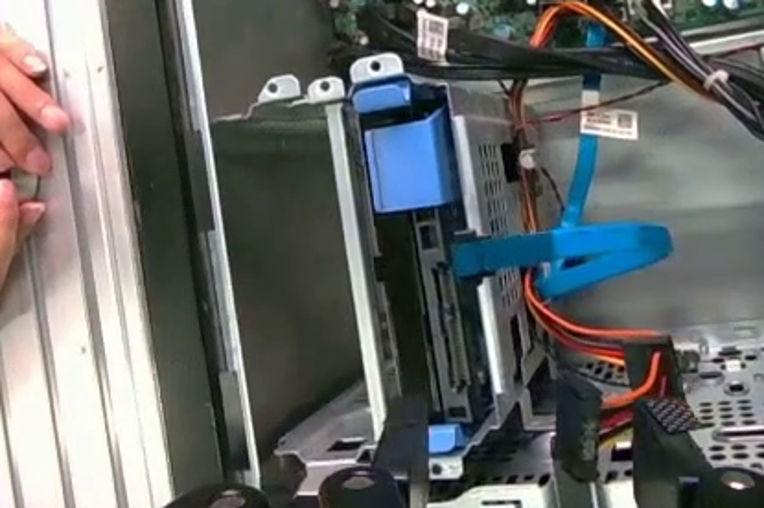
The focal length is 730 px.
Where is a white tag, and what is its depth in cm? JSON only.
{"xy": [431, 26], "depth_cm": 29.2}
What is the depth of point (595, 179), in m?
0.369
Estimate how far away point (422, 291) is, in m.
0.229
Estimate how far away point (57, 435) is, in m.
0.455
